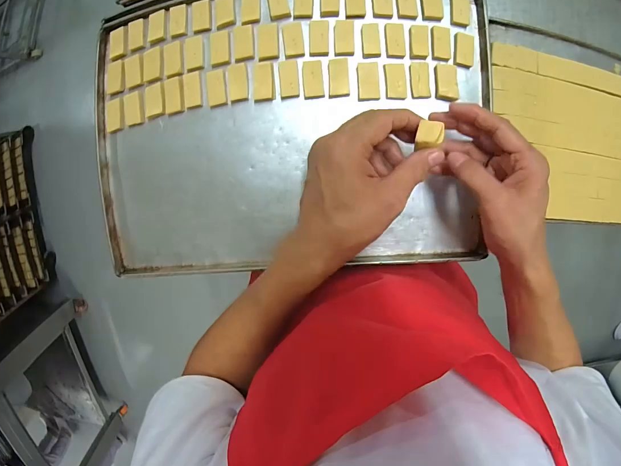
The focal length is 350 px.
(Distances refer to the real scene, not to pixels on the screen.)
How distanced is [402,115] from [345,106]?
0.320ft

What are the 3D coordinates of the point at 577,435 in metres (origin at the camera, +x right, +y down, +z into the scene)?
(0.197, 0.147, 0.171)

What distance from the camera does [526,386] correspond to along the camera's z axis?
23.0 cm

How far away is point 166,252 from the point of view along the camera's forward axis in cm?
39.1

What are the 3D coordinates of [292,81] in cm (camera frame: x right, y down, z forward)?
(-2.2, -15.3, 33.0)

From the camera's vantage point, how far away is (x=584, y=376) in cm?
26.4

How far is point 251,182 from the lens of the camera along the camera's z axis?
1.203 ft

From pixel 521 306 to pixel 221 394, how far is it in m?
0.301

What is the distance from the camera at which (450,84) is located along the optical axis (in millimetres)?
318

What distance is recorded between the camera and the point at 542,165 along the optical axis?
23.6cm

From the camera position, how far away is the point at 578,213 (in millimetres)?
451

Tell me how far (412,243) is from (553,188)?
28.4cm

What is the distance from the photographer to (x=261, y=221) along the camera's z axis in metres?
0.374

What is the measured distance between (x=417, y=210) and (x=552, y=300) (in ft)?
0.559

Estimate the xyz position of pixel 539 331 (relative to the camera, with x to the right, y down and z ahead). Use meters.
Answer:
(0.229, 0.093, 0.286)

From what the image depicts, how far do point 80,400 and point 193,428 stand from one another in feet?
5.838

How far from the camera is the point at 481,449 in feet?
0.541
